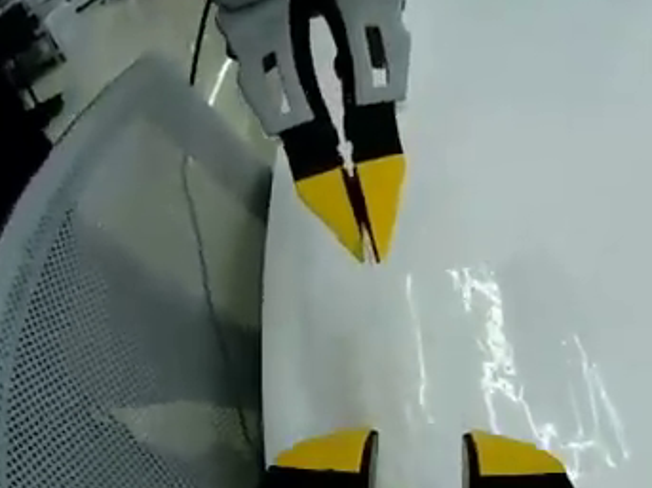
camera to the surface at (339,333) distance pls
I need it in cm.
Answer: 27
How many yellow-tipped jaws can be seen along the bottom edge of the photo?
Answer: There are two of them along the bottom edge.
how far away is the surface at (422,25) from the camera in this shot
I need it in cm.
Answer: 55
Distance, the surface at (421,33) to the spot at pixel (519,359) (cm)?
Answer: 50
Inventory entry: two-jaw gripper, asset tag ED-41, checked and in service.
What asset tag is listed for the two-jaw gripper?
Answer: ED-41
Could you check which is nearer to the camera, the surface at (498,253) or the spot at pixel (519,359)?
Answer: spot at pixel (519,359)
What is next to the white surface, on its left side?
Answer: A grey mesh chair back is next to it on the left.
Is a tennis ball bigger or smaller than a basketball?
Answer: A tennis ball is much smaller than a basketball.
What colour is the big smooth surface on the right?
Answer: It is white.
